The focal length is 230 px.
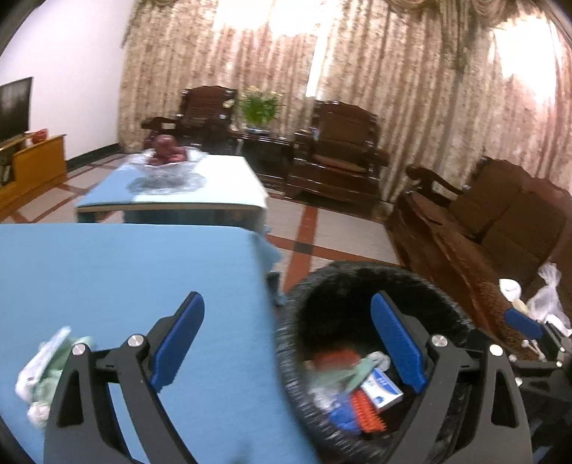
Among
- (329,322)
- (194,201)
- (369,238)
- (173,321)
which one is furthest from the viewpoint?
(369,238)

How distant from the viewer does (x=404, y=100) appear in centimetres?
203.8

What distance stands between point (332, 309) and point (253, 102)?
2039 mm

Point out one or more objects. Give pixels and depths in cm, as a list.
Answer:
- blue table (120, 281): 28.1 cm
- patterned curtains (327, 67): 205.0 cm

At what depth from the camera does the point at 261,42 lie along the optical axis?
78.21 inches

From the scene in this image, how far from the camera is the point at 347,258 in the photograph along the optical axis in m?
1.362

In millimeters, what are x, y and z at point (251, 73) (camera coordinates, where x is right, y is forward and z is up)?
(-406, 2190, 1878)

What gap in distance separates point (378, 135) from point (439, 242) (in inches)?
65.11

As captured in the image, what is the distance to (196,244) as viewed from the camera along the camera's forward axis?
0.404 metres

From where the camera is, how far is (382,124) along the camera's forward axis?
2234mm

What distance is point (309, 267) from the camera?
3.998 ft

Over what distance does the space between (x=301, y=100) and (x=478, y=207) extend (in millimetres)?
2086

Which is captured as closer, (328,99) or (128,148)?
(328,99)

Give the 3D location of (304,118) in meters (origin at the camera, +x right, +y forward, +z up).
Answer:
(0.209, 2.379, 1.297)

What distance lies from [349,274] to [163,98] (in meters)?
3.420

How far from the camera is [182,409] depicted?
15.8 cm

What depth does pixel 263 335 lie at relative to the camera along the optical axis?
266 millimetres

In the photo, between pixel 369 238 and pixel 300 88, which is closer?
pixel 369 238
